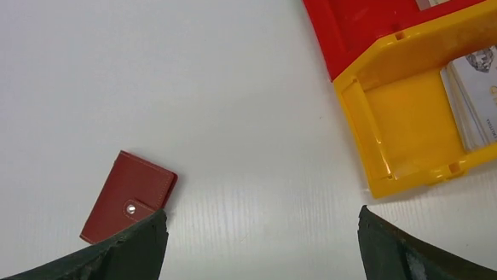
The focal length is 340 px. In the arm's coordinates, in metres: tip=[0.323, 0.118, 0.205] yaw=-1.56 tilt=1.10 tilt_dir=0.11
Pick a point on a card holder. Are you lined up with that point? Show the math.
Card holder: pixel (137, 189)
Spot straight below the gripper: (305, 236)
Error right in the picture ≈ -0.172 m
Error up in the picture ≈ 0.052 m
Picture right, in the arm's axes = (cos(yaw), sin(yaw)) = (cos(-1.56), sin(-1.56)) = (0.011, -1.000)
Picture up, in the arm's axes = (-sin(yaw), cos(yaw)) = (1.000, 0.011)
Move = error right × picture right + error up × picture up = -0.172 × (0.011, -1.000) + 0.052 × (1.000, 0.011) = (0.050, 0.173) m
New position = tip + move = (0.323, 0.118) + (0.050, 0.173) = (0.373, 0.291) m
Length of the move = √(0.050² + 0.173²) = 0.180 m
Lined up (within 0.02 m)? 0.180 ≥ 0.02, so no
